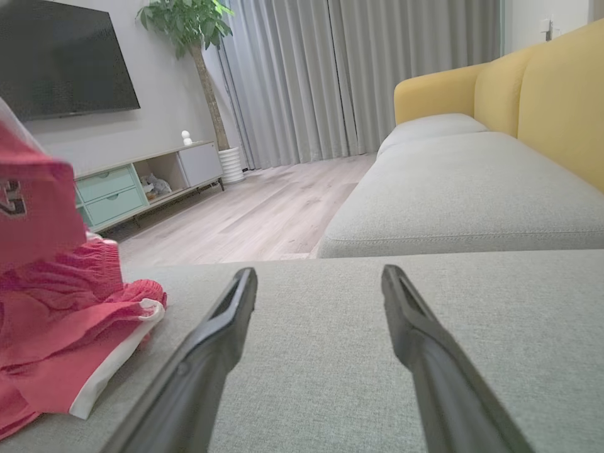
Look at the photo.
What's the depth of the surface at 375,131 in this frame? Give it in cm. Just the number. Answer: 343.1
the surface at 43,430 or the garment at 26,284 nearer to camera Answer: surface at 43,430
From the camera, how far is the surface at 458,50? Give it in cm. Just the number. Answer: 292.0
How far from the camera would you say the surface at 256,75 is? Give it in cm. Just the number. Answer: 366.3
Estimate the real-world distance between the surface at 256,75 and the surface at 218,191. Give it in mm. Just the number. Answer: 1495
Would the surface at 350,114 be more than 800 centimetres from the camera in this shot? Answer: no
